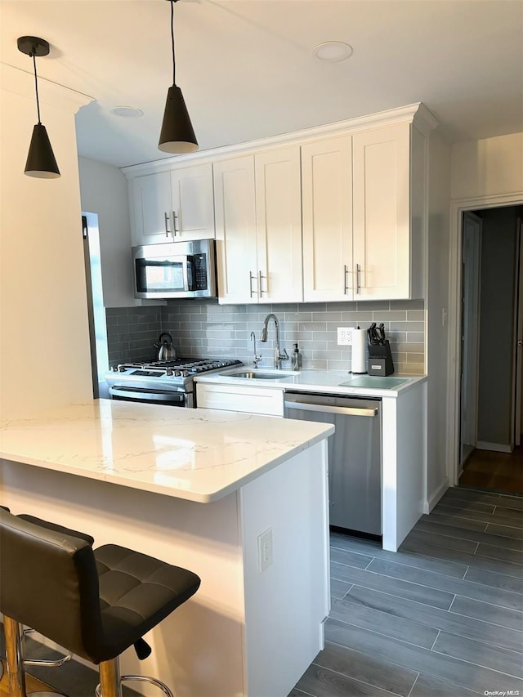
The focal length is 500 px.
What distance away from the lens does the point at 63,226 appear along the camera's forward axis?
2508mm

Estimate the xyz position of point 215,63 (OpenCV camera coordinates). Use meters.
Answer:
(-0.21, -1.30, 2.28)

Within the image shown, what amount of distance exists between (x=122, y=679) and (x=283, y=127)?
2996 mm

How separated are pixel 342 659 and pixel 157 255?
299 cm

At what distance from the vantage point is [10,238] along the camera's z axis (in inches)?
90.2

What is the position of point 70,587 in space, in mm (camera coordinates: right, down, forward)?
(-446, 558, 1168)

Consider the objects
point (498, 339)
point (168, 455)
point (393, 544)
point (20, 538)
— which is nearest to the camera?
point (20, 538)

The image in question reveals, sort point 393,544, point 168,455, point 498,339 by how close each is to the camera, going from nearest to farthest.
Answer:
point 168,455
point 393,544
point 498,339

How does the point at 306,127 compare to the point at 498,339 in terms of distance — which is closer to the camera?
the point at 306,127

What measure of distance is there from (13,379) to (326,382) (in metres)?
1.78

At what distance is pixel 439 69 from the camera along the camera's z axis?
7.88 feet

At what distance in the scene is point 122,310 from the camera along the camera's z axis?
420 centimetres

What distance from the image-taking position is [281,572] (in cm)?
177

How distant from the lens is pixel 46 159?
193 cm

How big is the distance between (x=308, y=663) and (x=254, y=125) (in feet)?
9.52

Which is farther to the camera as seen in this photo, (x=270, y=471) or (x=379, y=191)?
(x=379, y=191)

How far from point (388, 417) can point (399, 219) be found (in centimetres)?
118

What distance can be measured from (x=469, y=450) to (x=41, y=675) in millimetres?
3823

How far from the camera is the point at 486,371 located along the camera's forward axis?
15.4ft

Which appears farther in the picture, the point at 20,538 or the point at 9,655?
the point at 9,655

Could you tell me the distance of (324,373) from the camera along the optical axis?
3.57 meters

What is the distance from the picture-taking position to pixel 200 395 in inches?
139

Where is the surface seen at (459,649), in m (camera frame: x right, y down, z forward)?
(0.83, 1.26, 2.09)
